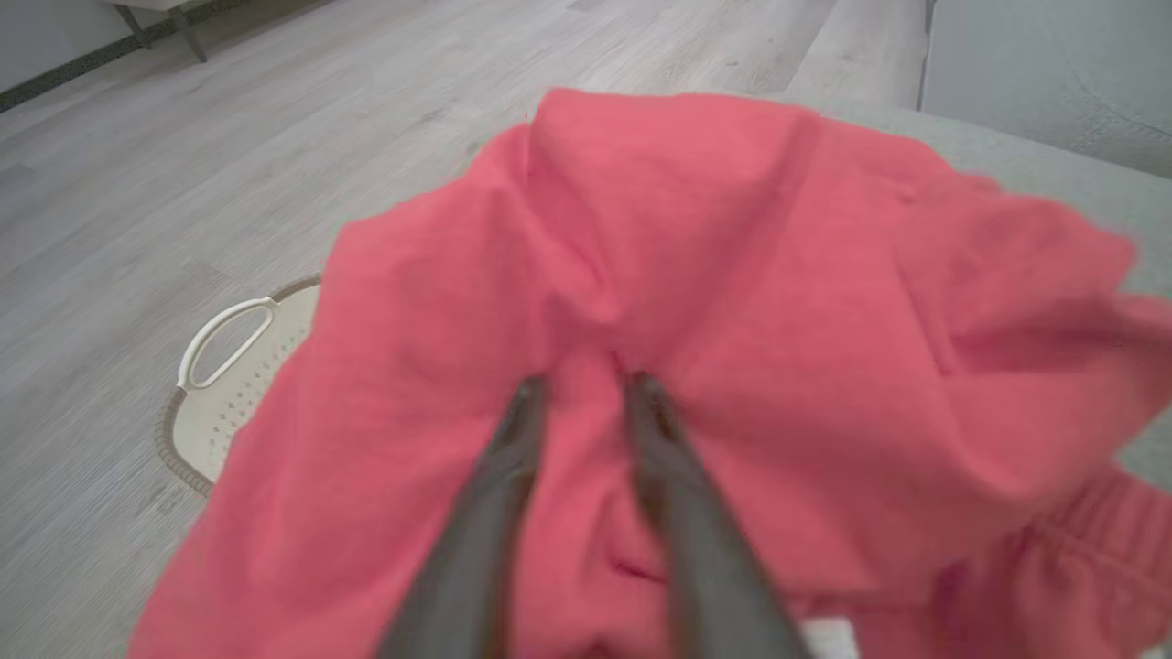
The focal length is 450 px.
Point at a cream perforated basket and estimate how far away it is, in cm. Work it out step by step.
Position in the image: (221, 384)
Opposite edges: (169, 468), (276, 293)
Apparent size = √((276 - 169)² + (468 - 293)²) = 205 px
Physical size ≈ 19.6 cm
Depth = focal length · physical size / apparent size = 450 · 19.6 / 205 = 43.0 cm
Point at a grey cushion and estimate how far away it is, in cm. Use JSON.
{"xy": [1053, 169], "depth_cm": 20.2}
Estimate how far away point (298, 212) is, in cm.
79.2
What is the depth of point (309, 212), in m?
0.792
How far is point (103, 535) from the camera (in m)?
0.470
